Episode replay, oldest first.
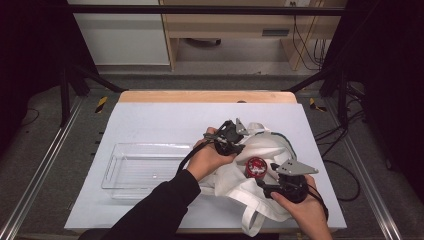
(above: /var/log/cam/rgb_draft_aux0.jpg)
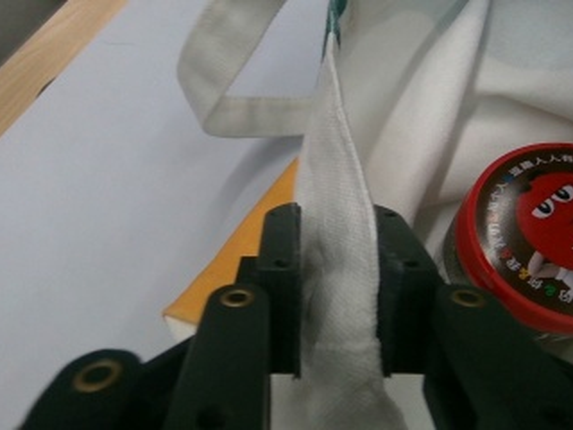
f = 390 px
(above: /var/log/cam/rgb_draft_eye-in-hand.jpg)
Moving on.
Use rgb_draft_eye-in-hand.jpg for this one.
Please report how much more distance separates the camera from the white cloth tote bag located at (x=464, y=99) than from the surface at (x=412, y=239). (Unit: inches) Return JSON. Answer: {"value_in": 3.6}
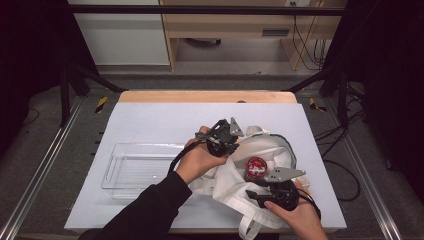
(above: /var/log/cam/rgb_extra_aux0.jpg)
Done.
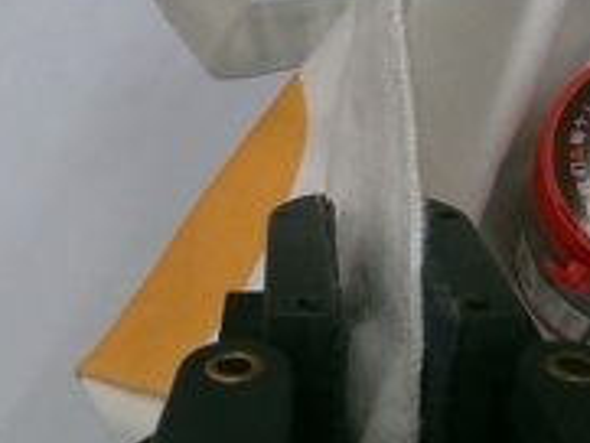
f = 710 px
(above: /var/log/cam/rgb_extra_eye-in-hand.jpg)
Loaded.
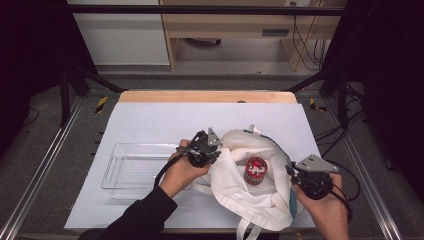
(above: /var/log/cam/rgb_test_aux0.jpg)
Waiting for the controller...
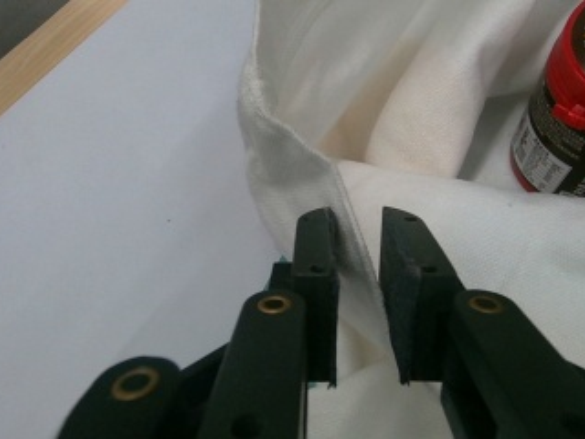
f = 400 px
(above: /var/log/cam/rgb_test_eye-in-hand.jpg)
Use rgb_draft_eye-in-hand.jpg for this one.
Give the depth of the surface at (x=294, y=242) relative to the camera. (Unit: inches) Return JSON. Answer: {"value_in": 3.4}
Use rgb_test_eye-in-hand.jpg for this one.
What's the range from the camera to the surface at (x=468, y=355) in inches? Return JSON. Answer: {"value_in": 2.4}
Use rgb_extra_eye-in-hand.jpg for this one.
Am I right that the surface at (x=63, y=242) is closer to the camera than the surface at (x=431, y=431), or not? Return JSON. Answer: {"value": false}
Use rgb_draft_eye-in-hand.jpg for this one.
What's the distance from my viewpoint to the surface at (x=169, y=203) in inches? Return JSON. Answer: {"value_in": 9.4}
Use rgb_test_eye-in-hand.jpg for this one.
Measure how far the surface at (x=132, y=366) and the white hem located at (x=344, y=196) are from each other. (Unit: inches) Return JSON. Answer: {"value_in": 2.3}
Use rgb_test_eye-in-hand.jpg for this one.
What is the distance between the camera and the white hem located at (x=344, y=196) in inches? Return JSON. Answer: {"value_in": 3.8}
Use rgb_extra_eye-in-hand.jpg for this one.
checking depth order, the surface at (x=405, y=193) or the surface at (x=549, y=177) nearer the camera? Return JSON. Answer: {"value": "surface at (x=405, y=193)"}
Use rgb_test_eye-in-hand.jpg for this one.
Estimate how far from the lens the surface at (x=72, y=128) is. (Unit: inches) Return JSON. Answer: {"value_in": 10.9}
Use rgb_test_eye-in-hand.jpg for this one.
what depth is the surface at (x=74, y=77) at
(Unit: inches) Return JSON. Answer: {"value_in": 11.8}
